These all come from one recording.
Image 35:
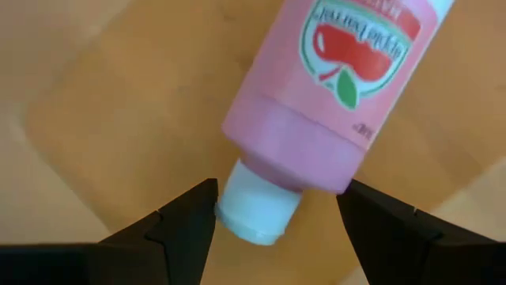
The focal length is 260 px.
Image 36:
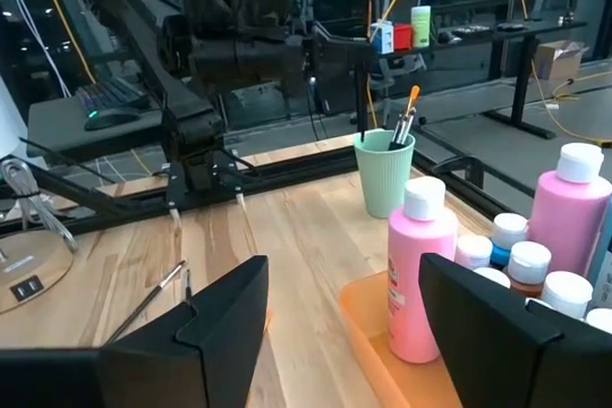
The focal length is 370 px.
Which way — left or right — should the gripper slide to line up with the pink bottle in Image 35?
Right.
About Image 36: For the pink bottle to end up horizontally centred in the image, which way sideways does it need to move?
Left.
